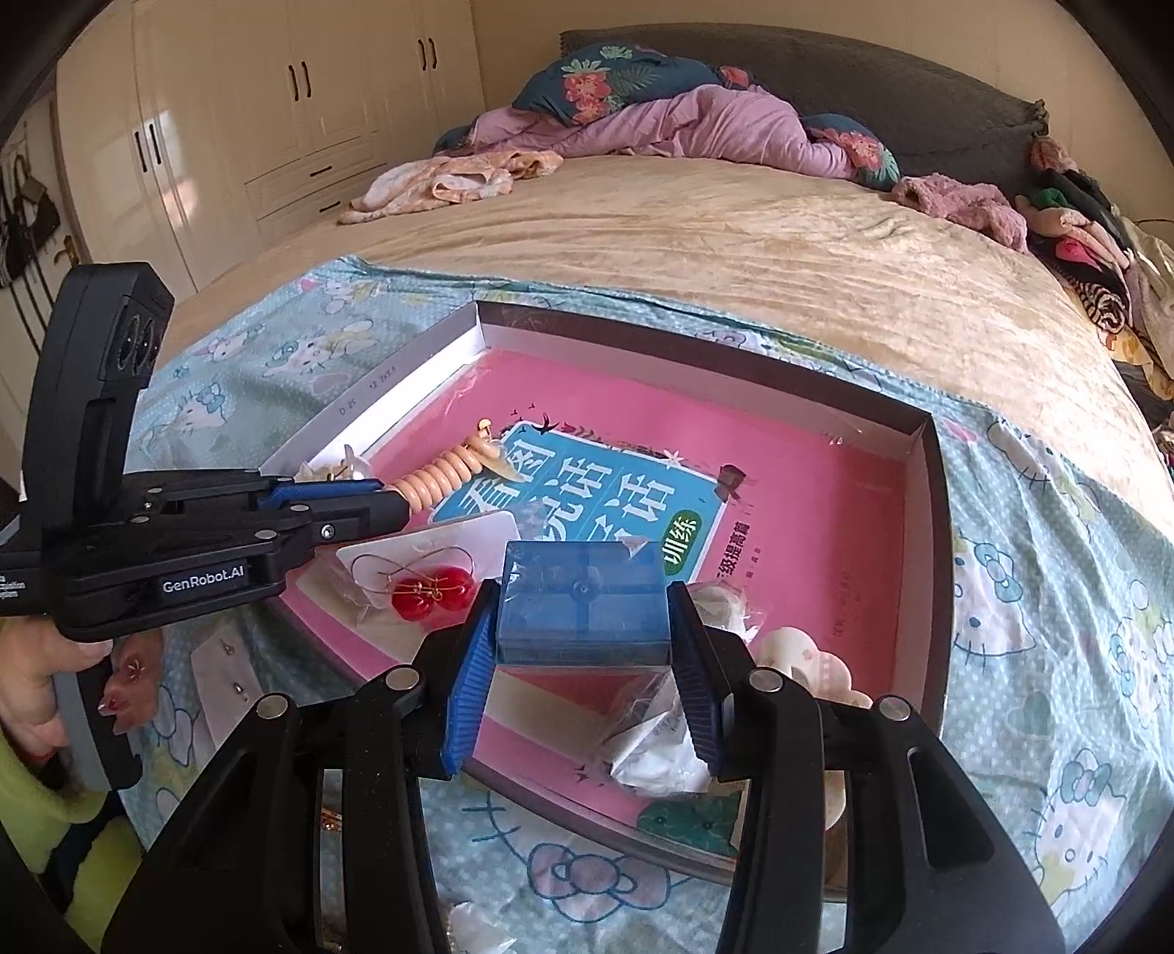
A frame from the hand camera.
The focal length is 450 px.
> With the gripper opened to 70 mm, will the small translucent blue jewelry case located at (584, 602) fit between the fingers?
Yes.
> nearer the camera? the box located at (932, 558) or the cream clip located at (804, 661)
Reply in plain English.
The cream clip.
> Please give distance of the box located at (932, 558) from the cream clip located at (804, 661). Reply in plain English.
Estimated: 82 mm.
